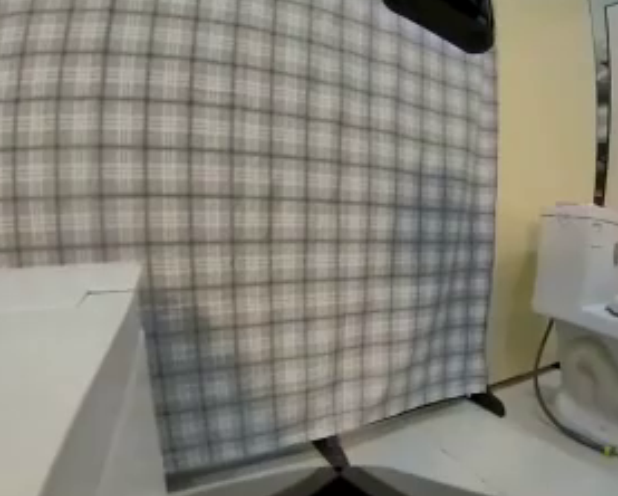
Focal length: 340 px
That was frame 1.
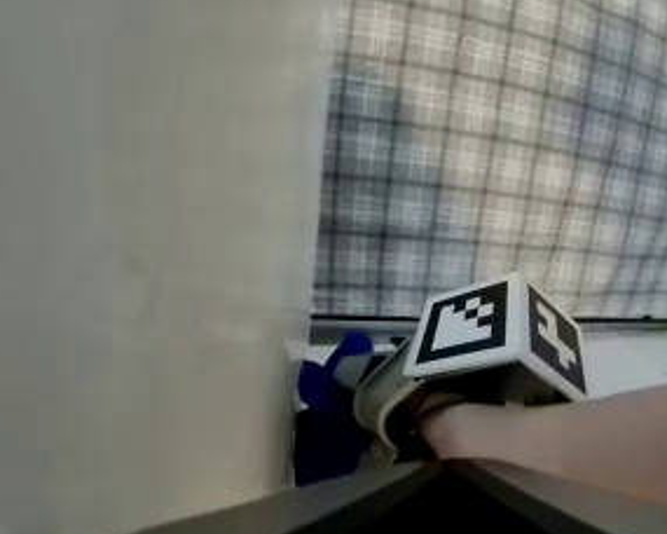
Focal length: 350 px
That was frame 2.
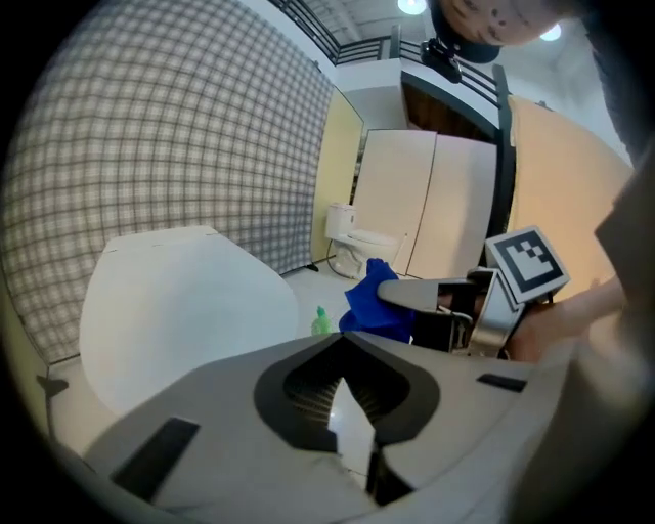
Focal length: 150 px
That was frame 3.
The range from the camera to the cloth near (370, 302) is 17.8 centimeters.
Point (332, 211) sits 130.1 centimeters from the camera.
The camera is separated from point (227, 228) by 71.4 centimeters.
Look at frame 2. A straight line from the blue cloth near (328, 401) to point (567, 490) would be 22.7 centimeters long.
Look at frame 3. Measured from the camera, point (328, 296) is 110.8 centimeters away.
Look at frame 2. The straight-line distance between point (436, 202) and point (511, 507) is 47.3 centimeters.
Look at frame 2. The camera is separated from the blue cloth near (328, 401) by 27.5 centimeters.
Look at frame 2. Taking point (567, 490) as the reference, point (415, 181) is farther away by 42.7 centimeters.
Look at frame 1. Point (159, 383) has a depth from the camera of 56.2 centimeters.
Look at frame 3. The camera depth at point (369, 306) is 17.5 centimeters.
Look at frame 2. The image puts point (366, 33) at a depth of 42.4 centimeters.
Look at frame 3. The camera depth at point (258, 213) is 85.4 centimeters.
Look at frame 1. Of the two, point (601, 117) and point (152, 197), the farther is point (601, 117).
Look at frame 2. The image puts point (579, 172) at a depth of 46.7 centimeters.
